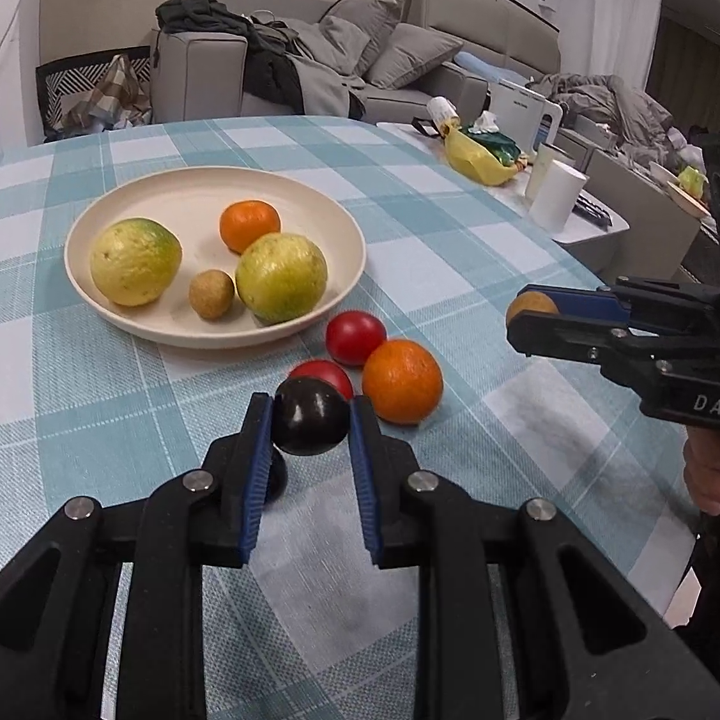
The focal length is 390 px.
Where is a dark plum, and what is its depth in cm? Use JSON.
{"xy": [310, 424], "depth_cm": 11.5}
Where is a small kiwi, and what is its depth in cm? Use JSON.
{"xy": [211, 294], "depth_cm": 20.5}
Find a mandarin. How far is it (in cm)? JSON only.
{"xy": [250, 226], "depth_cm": 24.9}
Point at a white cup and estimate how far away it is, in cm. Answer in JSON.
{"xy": [558, 194], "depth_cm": 59.3}
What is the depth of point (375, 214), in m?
0.352
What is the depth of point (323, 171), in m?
0.410
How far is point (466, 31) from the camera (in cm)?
194.9
